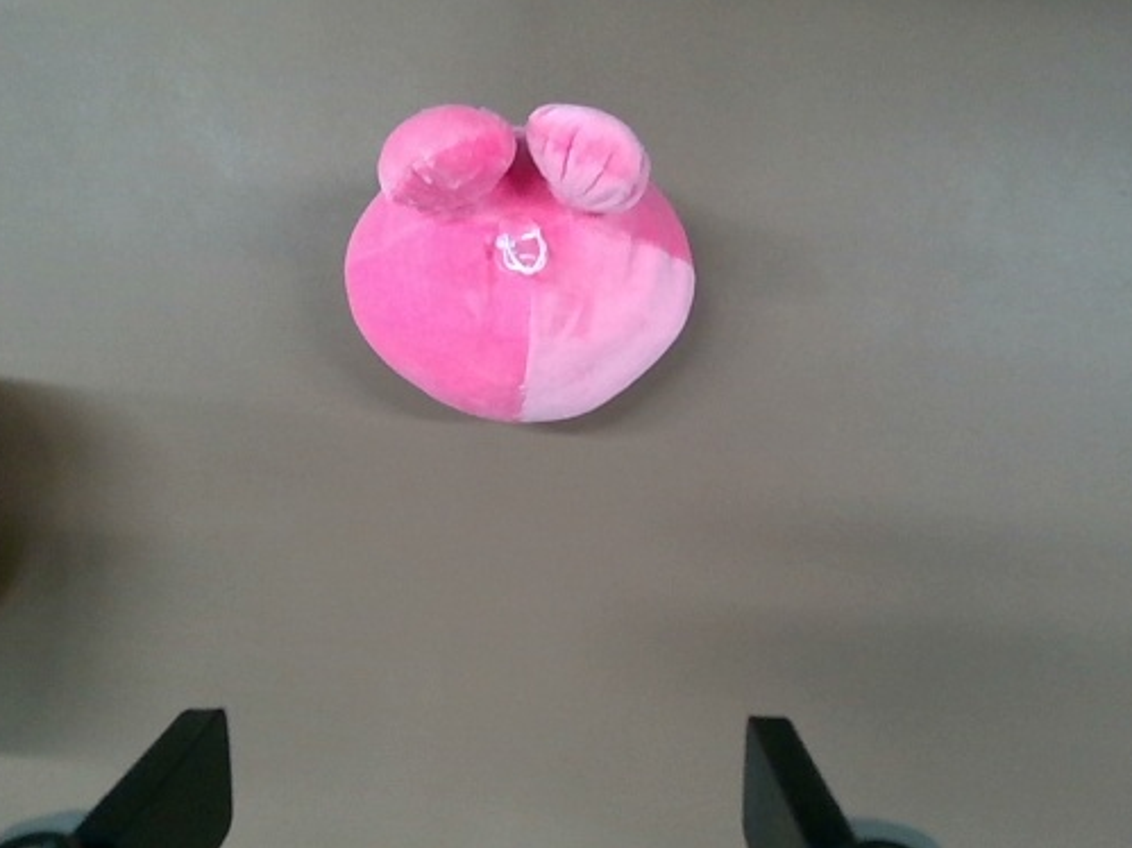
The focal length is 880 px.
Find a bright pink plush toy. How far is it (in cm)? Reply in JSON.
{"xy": [520, 277], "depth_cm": 40.1}
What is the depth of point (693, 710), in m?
0.582
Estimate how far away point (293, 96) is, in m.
0.533
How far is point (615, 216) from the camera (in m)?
0.412
